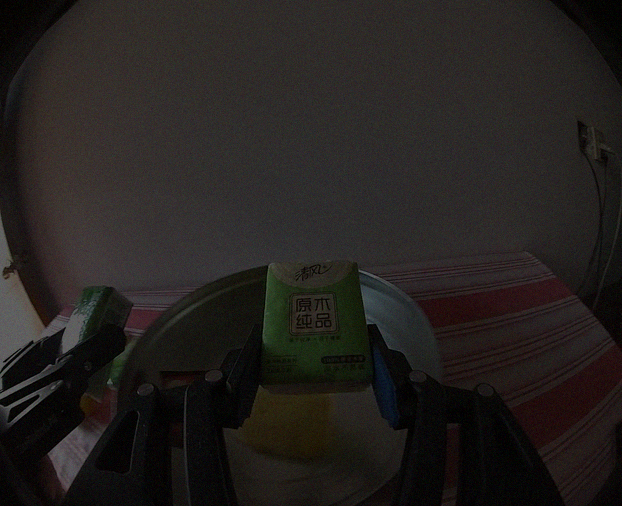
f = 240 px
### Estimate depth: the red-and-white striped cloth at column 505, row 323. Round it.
That's 21 cm.

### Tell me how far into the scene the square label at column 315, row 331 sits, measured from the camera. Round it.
Maybe 10 cm.

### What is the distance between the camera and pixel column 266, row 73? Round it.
I'd estimate 23 cm.

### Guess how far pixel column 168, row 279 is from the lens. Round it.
About 42 cm.

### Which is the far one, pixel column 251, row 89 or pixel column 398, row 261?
It's pixel column 398, row 261.

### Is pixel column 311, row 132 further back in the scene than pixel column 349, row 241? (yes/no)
No

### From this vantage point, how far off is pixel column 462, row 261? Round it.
34 cm, roughly.

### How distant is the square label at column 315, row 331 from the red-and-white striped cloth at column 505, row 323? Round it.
25 cm or so.

